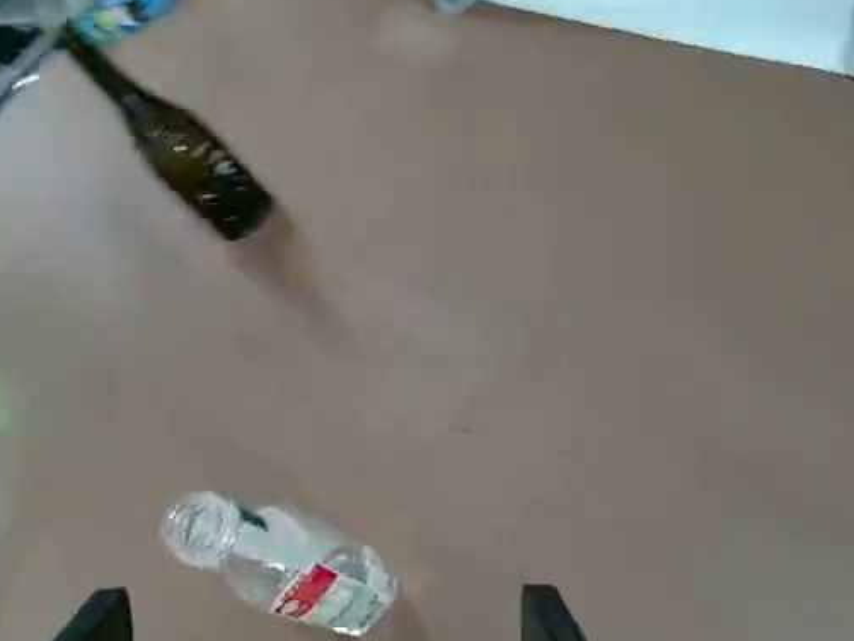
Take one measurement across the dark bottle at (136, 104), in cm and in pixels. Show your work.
Physical span ≈ 29.0 cm
Edge pixels: (64, 32), (258, 226)
Apparent span = √((258 − 64)² + (226 − 32)²) = 274 px
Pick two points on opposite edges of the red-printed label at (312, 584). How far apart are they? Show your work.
Physical span ≈ 4.2 cm
Edge pixels: (285, 616), (327, 568)
Apparent span = √((327 − 285)² + (616 − 568)²) = 64 px
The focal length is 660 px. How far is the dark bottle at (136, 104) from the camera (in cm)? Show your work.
Distance = focal length × physical span / apparent span = 660 × 29.0 / 274 = 69.9 cm
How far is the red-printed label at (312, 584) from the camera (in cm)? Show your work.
Distance = focal length × physical span / apparent span = 660 × 4.2 / 64 = 43.3 cm
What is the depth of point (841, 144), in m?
0.493
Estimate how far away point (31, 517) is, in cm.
78.1
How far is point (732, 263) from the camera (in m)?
0.494
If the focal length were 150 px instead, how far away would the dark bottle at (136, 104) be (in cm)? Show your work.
Distance = focal length × physical span / apparent span = 150 × 29.0 / 274 = 15.9 cm
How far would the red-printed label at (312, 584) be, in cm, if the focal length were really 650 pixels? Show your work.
Distance = focal length × physical span / apparent span = 650 × 4.2 / 64 = 42.7 cm
